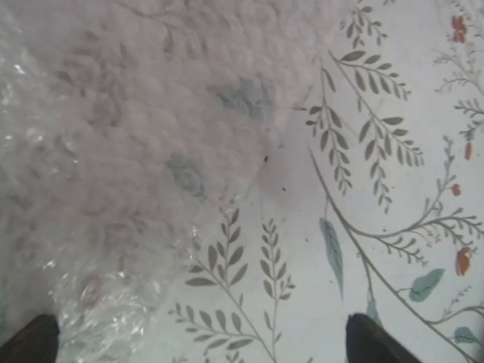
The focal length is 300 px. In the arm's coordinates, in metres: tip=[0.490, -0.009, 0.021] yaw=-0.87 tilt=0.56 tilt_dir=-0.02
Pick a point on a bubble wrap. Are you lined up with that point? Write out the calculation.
Bubble wrap: pixel (56, 51)
Spot straight below the gripper: (202, 308)
Offset right in the picture ~ -0.043 m
Offset up in the picture ~ 0.079 m
Picture right, in the arm's axes = (cos(yaw), sin(yaw)) = (cos(-0.87), sin(-0.87)) = (0.645, -0.764)
Picture up, in the arm's axes = (-sin(yaw), cos(yaw)) = (0.764, 0.645)
Move = offset right * picture right + offset up * picture up = -0.043 * (0.645, -0.764) + 0.079 * (0.764, 0.645) = (0.033, 0.084) m
Target = tip + move = (0.490, -0.009) + (0.033, 0.084) = (0.523, 0.075) m
Distance to move = sqrt(0.033**2 + 0.084**2) = 0.090 m
Lined up (within 0.02 m)? 0.090 >= 0.02, so no
